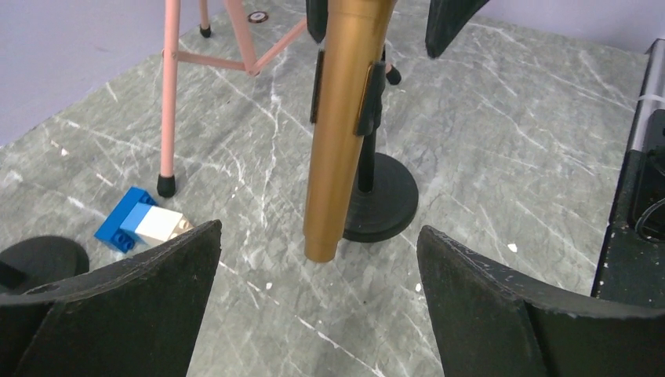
- Is the all-gold glittery stick microphone at [342, 133] out past 50cm from the camera? (yes/no)
- No
- Can you tell if the grey marble-veined tabletop at [510, 133] is closer to the camera than the black round-based stand at [386, 206]? (yes/no)
- No
- Say which is more distant from the camera: pixel [328, 106] or pixel [114, 356].
- Pixel [328, 106]
